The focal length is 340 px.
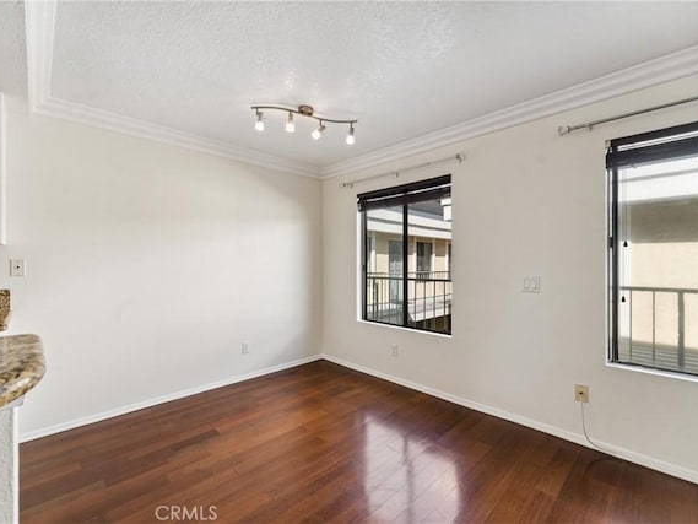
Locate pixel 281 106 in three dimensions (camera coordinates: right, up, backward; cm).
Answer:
(-52, 119, -258)

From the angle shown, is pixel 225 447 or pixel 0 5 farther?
pixel 225 447

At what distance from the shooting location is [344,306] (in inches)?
164

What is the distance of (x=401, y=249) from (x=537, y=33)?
2.27 meters

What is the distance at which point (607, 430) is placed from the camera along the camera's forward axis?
233 cm

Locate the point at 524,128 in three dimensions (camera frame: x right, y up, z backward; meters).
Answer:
(1.36, 1.04, -2.70)

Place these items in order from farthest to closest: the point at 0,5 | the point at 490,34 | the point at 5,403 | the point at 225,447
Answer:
the point at 225,447 > the point at 490,34 > the point at 0,5 > the point at 5,403

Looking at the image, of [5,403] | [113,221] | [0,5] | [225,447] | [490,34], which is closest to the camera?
[5,403]

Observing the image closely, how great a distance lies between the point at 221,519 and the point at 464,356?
7.19 ft

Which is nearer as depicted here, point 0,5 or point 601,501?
point 0,5

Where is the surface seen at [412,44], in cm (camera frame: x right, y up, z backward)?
(35, 121, -191)

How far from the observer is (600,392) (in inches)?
92.8

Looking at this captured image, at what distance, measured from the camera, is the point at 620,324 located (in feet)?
7.81

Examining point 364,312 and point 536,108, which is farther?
point 364,312

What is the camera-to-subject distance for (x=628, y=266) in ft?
7.81

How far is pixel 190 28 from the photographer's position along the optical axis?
5.68 feet

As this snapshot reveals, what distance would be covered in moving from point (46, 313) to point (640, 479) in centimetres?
408

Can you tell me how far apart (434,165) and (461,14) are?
1.63 m

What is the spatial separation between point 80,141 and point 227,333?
2071 mm

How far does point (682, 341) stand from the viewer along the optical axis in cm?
226

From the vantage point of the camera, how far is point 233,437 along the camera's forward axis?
2447 mm

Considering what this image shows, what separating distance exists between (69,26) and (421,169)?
275cm

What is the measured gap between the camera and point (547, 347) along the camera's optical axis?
258 centimetres
